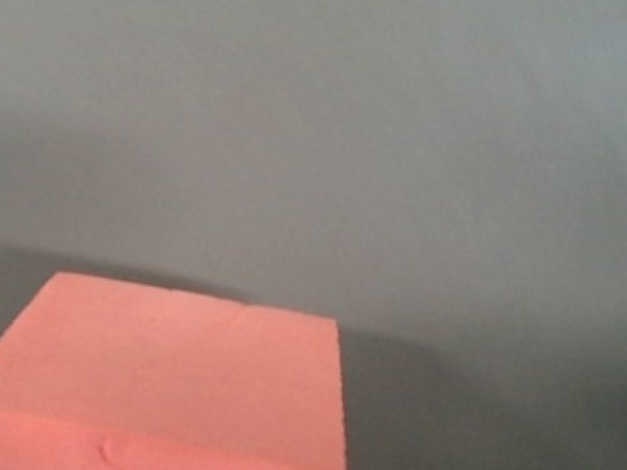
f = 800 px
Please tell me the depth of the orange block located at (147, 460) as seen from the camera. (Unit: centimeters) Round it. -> 11 cm
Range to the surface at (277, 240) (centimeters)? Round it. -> 22 cm
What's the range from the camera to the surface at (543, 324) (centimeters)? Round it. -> 22 cm
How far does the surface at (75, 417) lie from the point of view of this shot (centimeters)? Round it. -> 11 cm
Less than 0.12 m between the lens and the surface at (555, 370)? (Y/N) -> N
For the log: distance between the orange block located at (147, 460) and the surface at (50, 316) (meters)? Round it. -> 0.04 m
